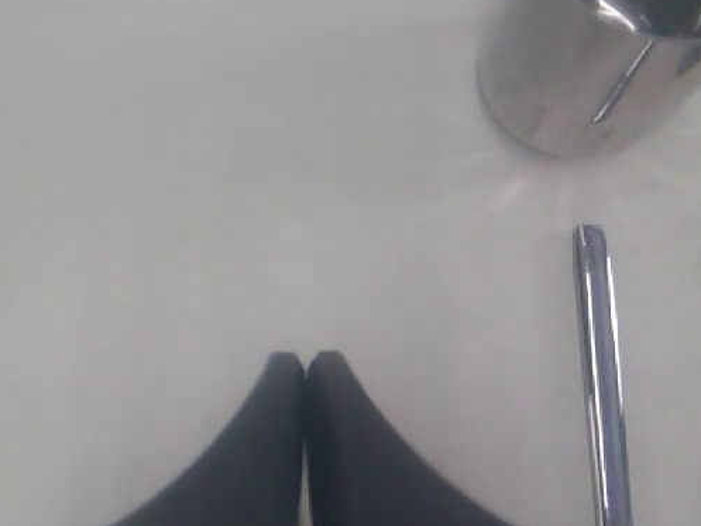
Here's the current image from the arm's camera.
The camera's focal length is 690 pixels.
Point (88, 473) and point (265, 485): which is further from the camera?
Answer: Point (88, 473) is the more distant one.
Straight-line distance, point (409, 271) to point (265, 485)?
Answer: Around 17.7 centimetres, point to point.
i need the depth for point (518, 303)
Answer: Estimated at 24.6 centimetres.
